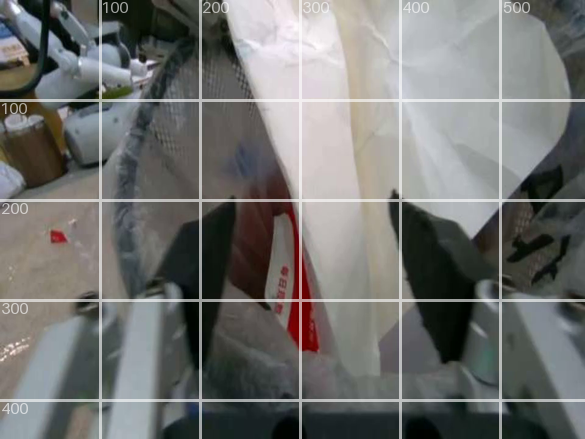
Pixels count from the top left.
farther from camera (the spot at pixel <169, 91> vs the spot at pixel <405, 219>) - The spot at pixel <169, 91>.
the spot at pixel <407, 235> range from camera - 0.118 metres.
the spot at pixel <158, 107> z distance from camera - 0.171 metres.
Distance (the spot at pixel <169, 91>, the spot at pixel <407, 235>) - 0.150 metres.
